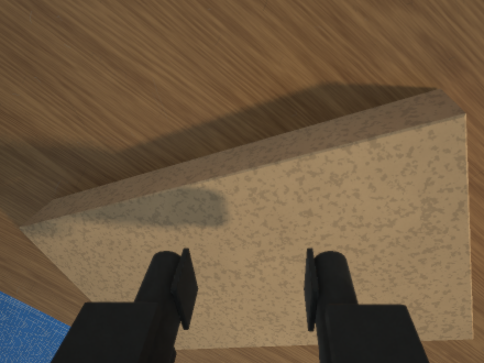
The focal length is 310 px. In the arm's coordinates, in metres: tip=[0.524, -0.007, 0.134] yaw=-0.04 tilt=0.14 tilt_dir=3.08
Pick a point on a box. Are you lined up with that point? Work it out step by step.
Box: at (279, 209)
Where the gripper would land: (263, 212)
Offset right in the picture ≈ 0.008 m
Offset up in the picture ≈ 0.002 m
Picture right, in the arm's axes = (cos(yaw), sin(yaw)) = (cos(-0.04), sin(-0.04)) = (0.999, -0.040)
Picture up, in the arm's axes = (-sin(yaw), cos(yaw)) = (0.040, 0.999)
Move = offset right × picture right + offset up × picture up = 0.008 × (0.999, -0.040) + 0.002 × (0.040, 0.999) = (0.008, 0.002) m
Target = tip + move = (0.524, -0.007) + (0.008, 0.002) = (0.532, -0.005) m
Distance to move = √(0.008² + 0.002²) = 0.008 m
Lined up (within 0.02 m)? 0.008 < 0.02, so yes
